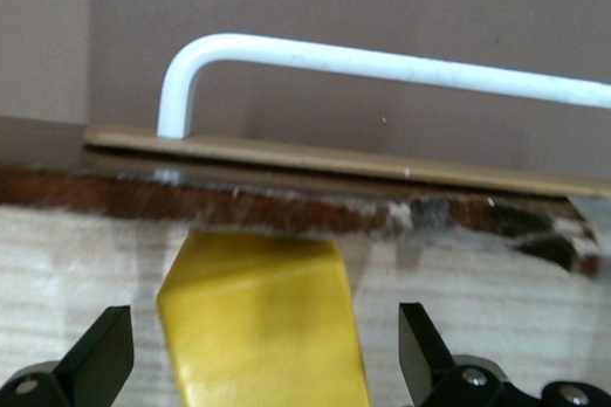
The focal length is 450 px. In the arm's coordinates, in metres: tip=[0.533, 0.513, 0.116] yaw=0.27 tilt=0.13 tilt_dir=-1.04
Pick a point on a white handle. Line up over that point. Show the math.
White handle: pixel (234, 47)
Where the gripper would land: (265, 312)
Offset right in the image ~ -0.005 m
Offset up in the image ~ 0.095 m
Image right, in the arm's axes = (cos(yaw), sin(yaw)) = (cos(0.27), sin(0.27)) = (0.964, 0.267)
Image up, in the arm's axes = (-sin(yaw), cos(yaw)) = (-0.267, 0.964)
Move = offset right * image right + offset up * image up = -0.005 * (0.964, 0.267) + 0.095 * (-0.267, 0.964) = (-0.030, 0.090) m
Goal = tip + move = (0.533, 0.513) + (-0.030, 0.090) = (0.503, 0.603) m
Length of the move = sqrt((-0.030)**2 + 0.090**2) = 0.095 m
Lined up before moving (within 0.02 m)? 0.095 >= 0.02, so no
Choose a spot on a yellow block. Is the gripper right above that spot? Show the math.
Yellow block: pixel (258, 315)
Where the gripper would land: (265, 312)
Offset right in the image ~ 0.000 m
Offset up in the image ~ 0.029 m
Image right, in the arm's axes = (cos(yaw), sin(yaw)) = (cos(0.27), sin(0.27)) = (0.964, 0.267)
Image up, in the arm's axes = (-sin(yaw), cos(yaw)) = (-0.267, 0.964)
Move = offset right * image right + offset up * image up = 0.000 * (0.964, 0.267) + 0.029 * (-0.267, 0.964) = (-0.008, 0.028) m
Goal = tip + move = (0.533, 0.513) + (-0.008, 0.028) = (0.525, 0.541) m
Length of the move = sqrt((-0.008)**2 + 0.028**2) = 0.029 m
Lined up (within 0.02 m)? 0.029 >= 0.02, so no
